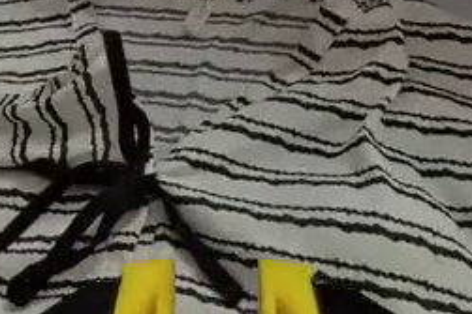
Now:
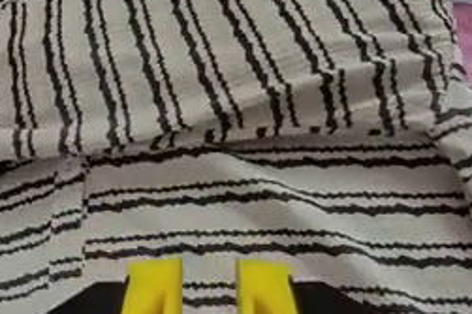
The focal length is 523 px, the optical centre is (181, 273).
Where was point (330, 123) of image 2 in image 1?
out of view
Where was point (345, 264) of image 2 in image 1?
out of view
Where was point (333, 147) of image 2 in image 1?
out of view
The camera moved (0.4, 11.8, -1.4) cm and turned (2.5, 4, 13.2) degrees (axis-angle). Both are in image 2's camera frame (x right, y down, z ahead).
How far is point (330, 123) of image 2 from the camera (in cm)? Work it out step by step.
Same point in image 1: out of view, so can't triangulate
Depth ≈ 26.7 cm
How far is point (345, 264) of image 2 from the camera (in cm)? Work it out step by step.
Same point in image 1: out of view, so can't triangulate
Depth ≈ 25.0 cm
